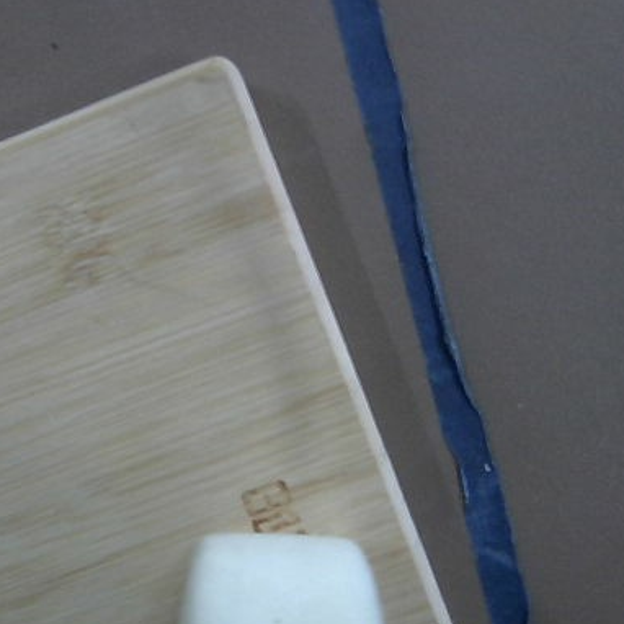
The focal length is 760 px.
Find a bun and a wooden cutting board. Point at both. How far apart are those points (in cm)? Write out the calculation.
Bun: pixel (280, 619), depth ≈ 13.2 cm
Wooden cutting board: pixel (36, 374), depth ≈ 16.1 cm
Difference across the image ≈ 6.4 cm
Depth difference = 16.1 - 13.2 = 2.9 cm
Straight-line distance = √(difference across the image² + depth difference²) = √(6.4² + 2.9²) = 7.0 cm
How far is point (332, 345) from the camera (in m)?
0.16
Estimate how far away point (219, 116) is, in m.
0.16
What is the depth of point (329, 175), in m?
0.17
